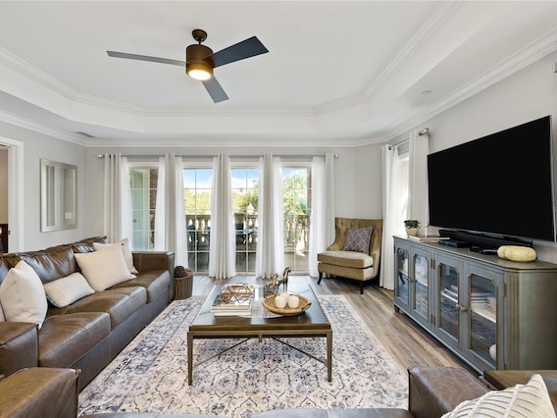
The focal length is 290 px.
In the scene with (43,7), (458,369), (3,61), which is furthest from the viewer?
(3,61)

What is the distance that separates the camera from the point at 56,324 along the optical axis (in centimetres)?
207

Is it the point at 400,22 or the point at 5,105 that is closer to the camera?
the point at 400,22

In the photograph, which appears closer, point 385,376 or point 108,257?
point 385,376

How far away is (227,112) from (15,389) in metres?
4.17

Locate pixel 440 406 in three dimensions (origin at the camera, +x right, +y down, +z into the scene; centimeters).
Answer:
(59, 72, 107)

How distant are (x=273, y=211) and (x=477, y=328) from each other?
3439 mm

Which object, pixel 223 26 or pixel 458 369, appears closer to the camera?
pixel 458 369

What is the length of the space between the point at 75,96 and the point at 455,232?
503 cm

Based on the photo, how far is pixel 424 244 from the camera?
302 cm

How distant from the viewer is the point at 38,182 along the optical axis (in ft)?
13.7

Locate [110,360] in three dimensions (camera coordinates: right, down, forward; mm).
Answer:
(-1385, 1248, 2374)

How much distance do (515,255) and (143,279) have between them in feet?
11.4

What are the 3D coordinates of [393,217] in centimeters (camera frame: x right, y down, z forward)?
(179, 13, 456)

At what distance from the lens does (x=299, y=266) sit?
5554 millimetres

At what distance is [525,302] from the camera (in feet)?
6.34

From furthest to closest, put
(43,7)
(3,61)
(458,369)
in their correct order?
(3,61), (43,7), (458,369)

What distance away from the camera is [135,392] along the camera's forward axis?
200 cm

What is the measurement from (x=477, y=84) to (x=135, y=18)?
312 cm

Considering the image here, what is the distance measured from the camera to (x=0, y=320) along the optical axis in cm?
188

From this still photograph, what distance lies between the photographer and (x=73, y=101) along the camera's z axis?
12.9 ft

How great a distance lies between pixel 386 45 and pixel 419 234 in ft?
7.44

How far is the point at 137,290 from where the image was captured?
113 inches
